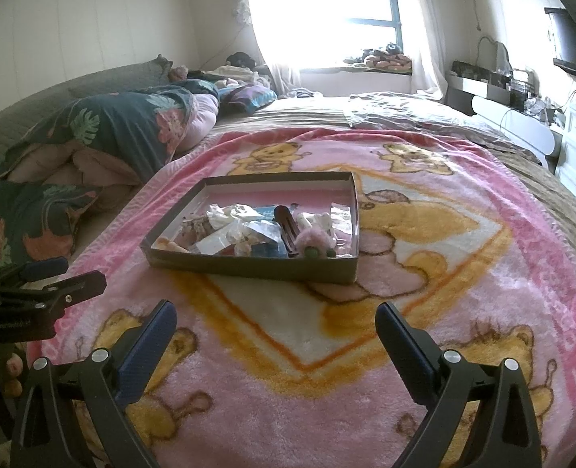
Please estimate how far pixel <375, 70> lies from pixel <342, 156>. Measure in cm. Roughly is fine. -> 248
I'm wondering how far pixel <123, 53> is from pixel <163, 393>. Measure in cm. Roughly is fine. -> 231
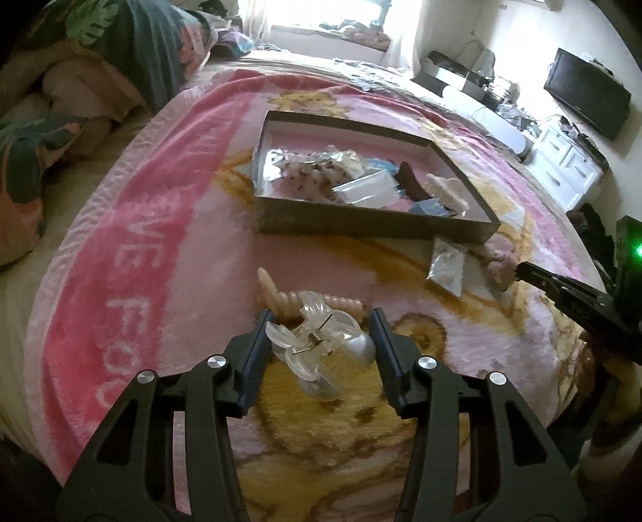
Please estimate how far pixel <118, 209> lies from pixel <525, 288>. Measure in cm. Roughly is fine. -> 51
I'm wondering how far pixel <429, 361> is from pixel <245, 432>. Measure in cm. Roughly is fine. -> 11
